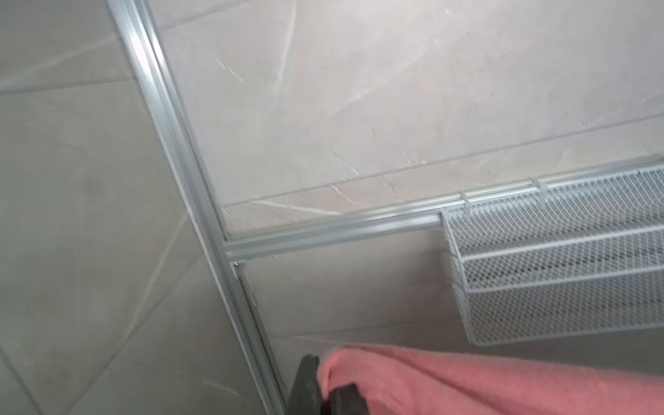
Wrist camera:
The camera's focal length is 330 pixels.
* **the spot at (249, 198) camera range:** 52.0 centimeters.
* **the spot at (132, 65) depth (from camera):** 43.0 centimeters.
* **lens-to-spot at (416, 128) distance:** 44.6 centimeters.
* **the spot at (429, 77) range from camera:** 41.8 centimeters.
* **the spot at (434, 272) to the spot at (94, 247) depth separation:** 18.4 centimeters.
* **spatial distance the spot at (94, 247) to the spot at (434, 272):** 44.9 centimeters.
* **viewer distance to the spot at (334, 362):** 9.3 centimeters.
